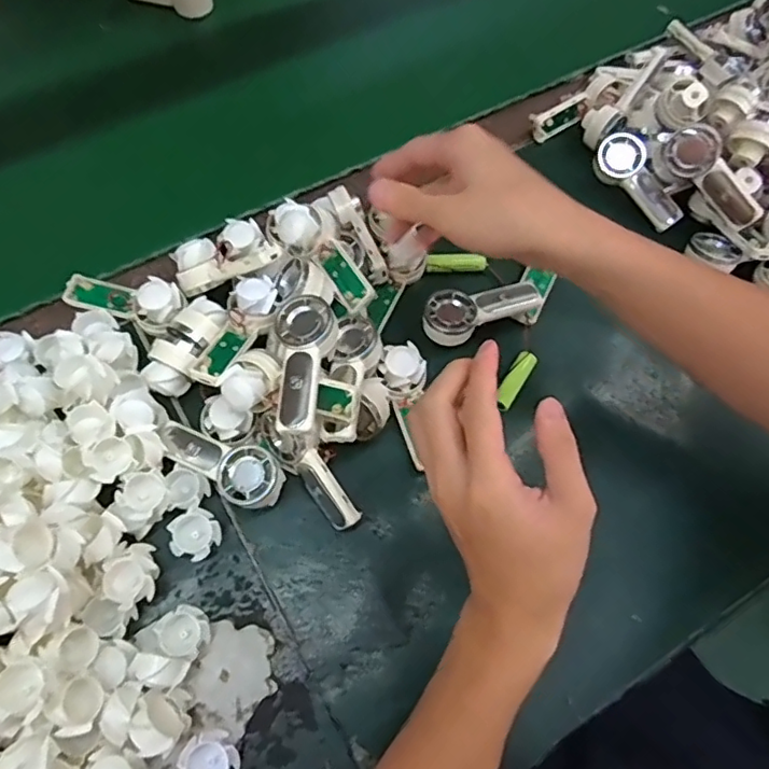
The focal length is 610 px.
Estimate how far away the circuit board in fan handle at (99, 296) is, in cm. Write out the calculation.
Edges: (74, 290), (130, 301)
True span: about 4.5 cm
Span in pixels = sqrt((130 - 74)^2 + (301 - 290)^2) = 57 px
Distance from the camera = focal length * true span / span in pixels = 610 * 4.5 / 57 = 48.2 cm
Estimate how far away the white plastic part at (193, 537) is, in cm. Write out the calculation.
Edges: (166, 529), (221, 529)
True span: about 3.6 cm
Span in pixels = 221 - 166 = 55 px
Distance from the camera = focal length * true span / span in pixels = 610 * 3.6 / 55 = 39.9 cm
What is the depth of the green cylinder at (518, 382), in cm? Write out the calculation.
Edges: (531, 352), (499, 407)
True span: about 4.8 cm
Span in pixels = sqrt((531 - 499)^2 + (407 - 352)^2) = 64 px
Distance from the camera = focal length * true span / span in pixels = 610 * 4.8 / 64 = 45.8 cm
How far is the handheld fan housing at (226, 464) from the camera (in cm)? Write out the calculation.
Edges: (163, 443), (285, 479)
True span: about 8.7 cm
Span in pixels = sqrt((285 - 163)^2 + (479 - 443)^2) = 127 px
Distance from the camera = focal length * true span / span in pixels = 610 * 8.7 / 127 = 41.8 cm
